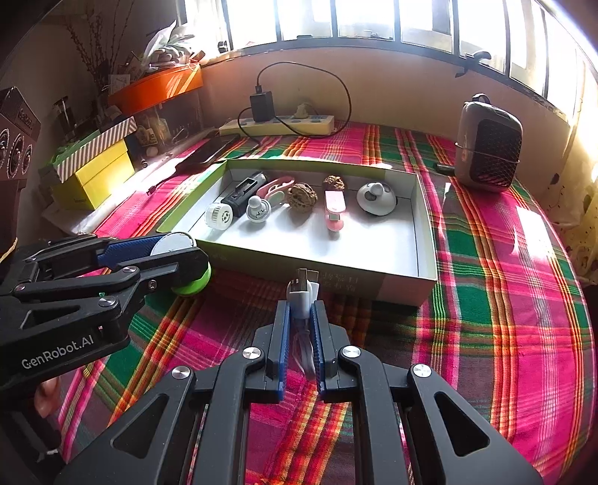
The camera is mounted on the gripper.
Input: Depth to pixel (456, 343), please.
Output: It's 13.2cm away.
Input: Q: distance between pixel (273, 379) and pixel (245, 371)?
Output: They're about 1.0cm apart.
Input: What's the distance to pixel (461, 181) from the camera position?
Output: Looks like 27.2cm.
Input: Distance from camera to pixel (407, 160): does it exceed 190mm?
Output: yes
